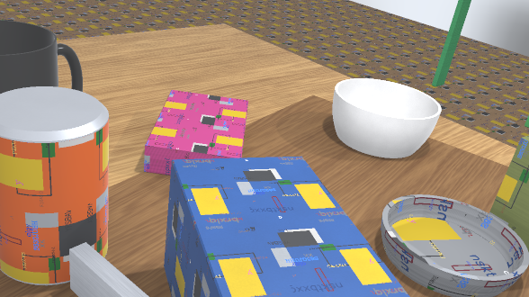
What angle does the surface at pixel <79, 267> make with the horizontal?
Around 90°.
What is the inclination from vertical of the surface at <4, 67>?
Around 0°.
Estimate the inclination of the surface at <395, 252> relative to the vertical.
Around 15°.
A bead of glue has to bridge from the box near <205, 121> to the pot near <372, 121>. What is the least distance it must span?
Around 3.6 in.
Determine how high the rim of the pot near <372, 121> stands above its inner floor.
Around 1.9 in.
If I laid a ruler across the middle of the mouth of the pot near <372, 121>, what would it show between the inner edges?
Around 4.3 in.
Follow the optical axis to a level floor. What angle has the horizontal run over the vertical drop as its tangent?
Around 64°.
